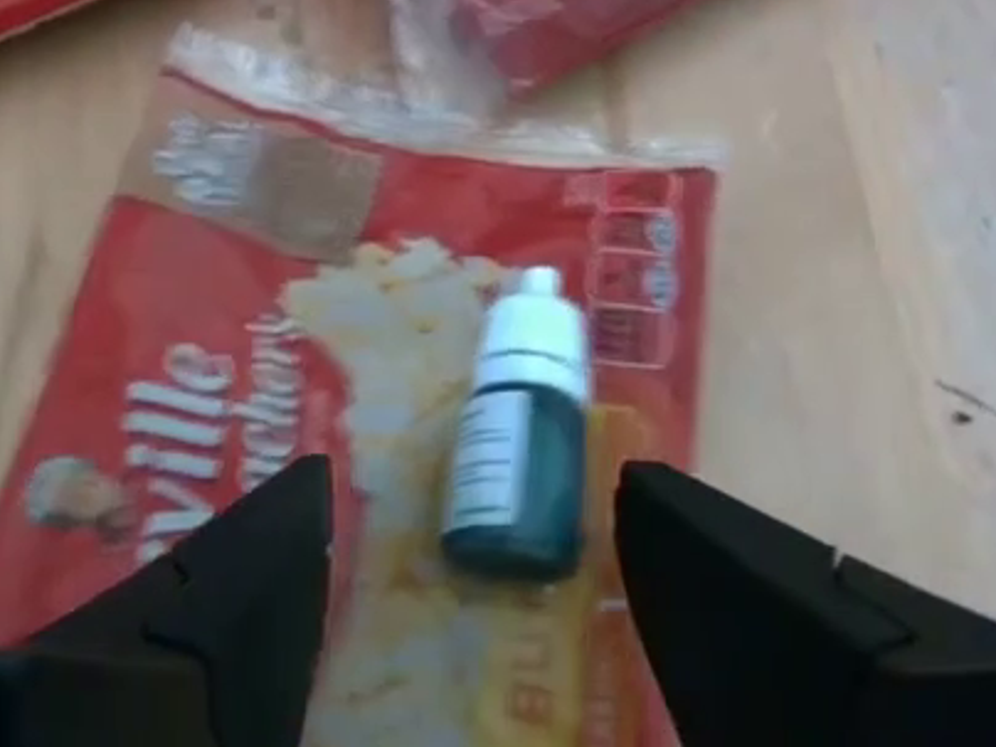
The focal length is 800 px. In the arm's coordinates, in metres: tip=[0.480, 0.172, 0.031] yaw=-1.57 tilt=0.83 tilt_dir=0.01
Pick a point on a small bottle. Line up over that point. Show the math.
Small bottle: at (518, 467)
Going straight down, the gripper lands at: (470, 486)
Gap right in the image ≈ 0.005 m
Gap up in the image ≈ 0.000 m
Image right, in the arm's axes = (cos(yaw), sin(yaw)) = (cos(-1.57), sin(-1.57)) = (0.001, -1.000)
Image up, in the arm's axes = (-sin(yaw), cos(yaw)) = (1.000, 0.001)
Move = gap right × image right + gap up × image up = 0.005 × (0.001, -1.000) + 0.000 × (1.000, 0.001) = (0.000, -0.005) m
Target = tip + move = (0.480, 0.172) + (0.000, -0.005) = (0.480, 0.167) m
Length of the move = √(0.000² + (-0.005)²) = 0.005 m
Lined up before the move (within 0.02 m)? 0.005 < 0.02, so yes
